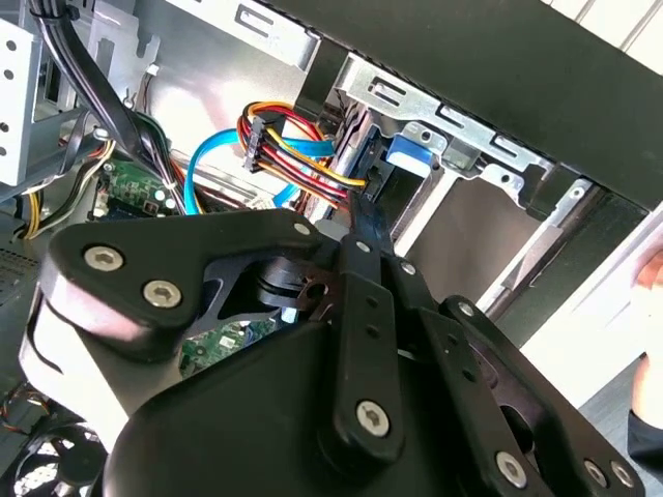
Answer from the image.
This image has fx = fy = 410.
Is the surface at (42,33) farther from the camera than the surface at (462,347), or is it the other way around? The surface at (42,33)
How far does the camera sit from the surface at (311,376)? About 0.076 metres
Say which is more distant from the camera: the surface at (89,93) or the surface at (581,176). The surface at (89,93)
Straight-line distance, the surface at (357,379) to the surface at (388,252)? About 0.068 metres
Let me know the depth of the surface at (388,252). About 0.132 metres
